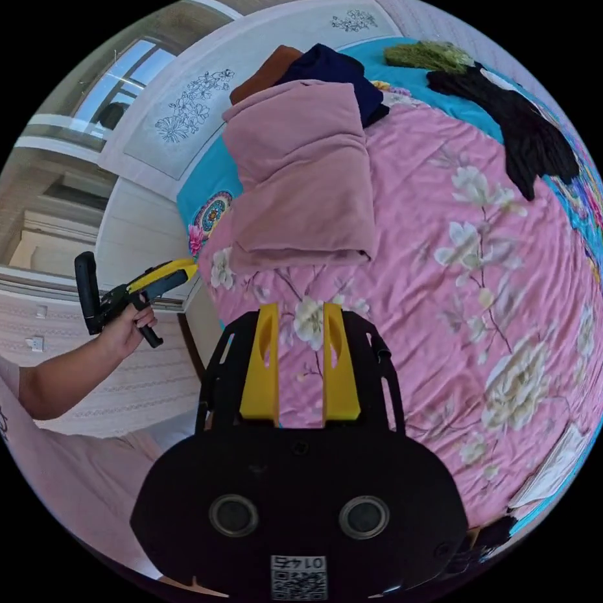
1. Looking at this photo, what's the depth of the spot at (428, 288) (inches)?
Roughly 9.1 in.
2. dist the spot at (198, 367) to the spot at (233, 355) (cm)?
Roughly 153.0 cm.
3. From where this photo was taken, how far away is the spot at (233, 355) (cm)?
Roughly 7.9 cm.
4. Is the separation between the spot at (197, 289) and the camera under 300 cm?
Yes.
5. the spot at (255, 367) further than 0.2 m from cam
No.
